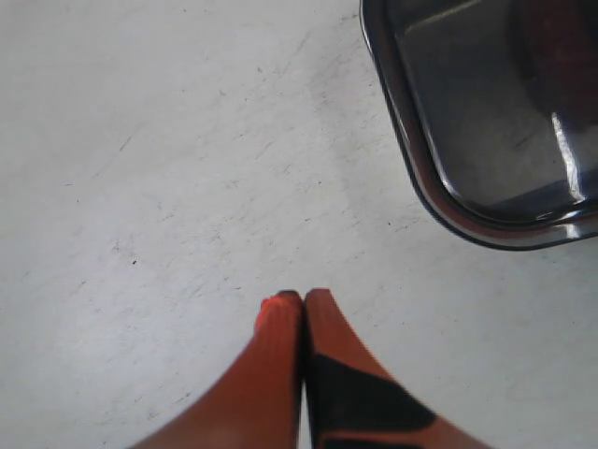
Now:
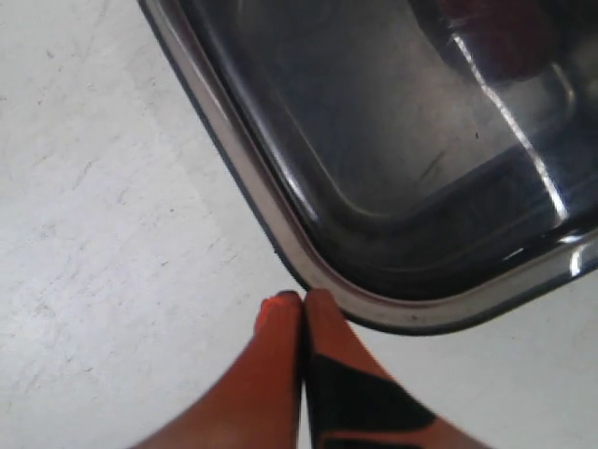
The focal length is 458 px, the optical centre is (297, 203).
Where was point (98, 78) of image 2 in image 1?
[288, 88]
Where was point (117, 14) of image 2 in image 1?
[308, 49]
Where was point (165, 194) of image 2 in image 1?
[317, 170]
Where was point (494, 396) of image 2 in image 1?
[554, 368]
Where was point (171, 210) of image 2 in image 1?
[319, 182]
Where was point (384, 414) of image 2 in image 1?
on the gripper
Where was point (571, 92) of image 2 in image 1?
out of view
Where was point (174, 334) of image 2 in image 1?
[304, 272]
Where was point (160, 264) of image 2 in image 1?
[304, 219]
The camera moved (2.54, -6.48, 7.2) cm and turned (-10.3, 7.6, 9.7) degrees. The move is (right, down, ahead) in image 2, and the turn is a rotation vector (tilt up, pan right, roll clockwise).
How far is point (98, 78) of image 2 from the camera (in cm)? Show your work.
In image 1: (288, 88)
Lens distortion: small
Corrected for the turn = (288, 88) rotated by (10.3, -7.6, -9.7) degrees = (196, 2)
Shift in x = 196 - 98 = 98 px
Pixels from centre = 196 - 297 = -101 px
Depth = (focal length * move right - pixels from centre * move ahead) / shift = (458 * 2.54 - (-101) * 7.2) / 98 = (1163.32 - (-727.2)) / 98 = 1890.52 / 98 = 19.3 cm
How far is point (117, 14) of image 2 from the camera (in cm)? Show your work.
In image 1: (308, 49)
Lens distortion: small
Corrected for the turn = (308, 49) rotated by (10.3, -7.6, -9.7) degrees = (209, -46)
Shift in x = 209 - 117 = 92 px
Pixels from centre = 209 - 297 = -88 px
Depth = (focal length * move right - pixels from centre * move ahead) / shift = (458 * 2.54 - (-88) * 7.2) / 92 = (1163.32 - (-633.6)) / 92 = 1796.92 / 92 = 19.5 cm
